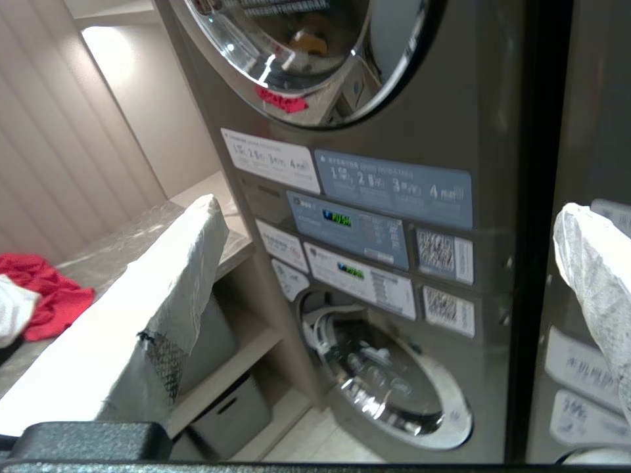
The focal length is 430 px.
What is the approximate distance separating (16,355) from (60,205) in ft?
1.651

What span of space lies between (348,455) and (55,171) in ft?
4.448

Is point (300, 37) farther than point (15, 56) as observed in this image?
No

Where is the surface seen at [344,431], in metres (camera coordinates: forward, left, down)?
(1.586, -0.108, 0.729)

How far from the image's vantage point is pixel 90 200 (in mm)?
1463

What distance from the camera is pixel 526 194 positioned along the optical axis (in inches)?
22.35

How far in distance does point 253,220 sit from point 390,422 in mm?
689

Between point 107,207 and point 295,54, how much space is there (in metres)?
1.087

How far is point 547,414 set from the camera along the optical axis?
73.6 centimetres

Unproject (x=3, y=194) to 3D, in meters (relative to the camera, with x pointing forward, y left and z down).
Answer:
(1.316, 0.899, -0.123)

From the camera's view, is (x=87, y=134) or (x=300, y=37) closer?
(x=300, y=37)

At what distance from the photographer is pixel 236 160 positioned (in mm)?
905

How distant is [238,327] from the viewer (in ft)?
4.948

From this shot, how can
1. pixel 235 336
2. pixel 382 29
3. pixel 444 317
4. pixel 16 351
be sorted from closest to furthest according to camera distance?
1. pixel 382 29
2. pixel 444 317
3. pixel 16 351
4. pixel 235 336

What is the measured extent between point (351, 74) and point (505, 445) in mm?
846

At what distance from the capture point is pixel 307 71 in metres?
0.651

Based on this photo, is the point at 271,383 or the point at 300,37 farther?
the point at 271,383

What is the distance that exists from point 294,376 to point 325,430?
0.243m

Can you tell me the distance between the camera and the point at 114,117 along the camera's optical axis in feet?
4.740

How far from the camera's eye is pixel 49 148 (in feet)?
4.450

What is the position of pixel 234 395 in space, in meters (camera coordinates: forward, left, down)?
(1.457, 0.267, 0.532)

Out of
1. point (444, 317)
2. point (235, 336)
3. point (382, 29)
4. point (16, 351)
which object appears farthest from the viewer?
point (235, 336)

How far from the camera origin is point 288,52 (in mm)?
670
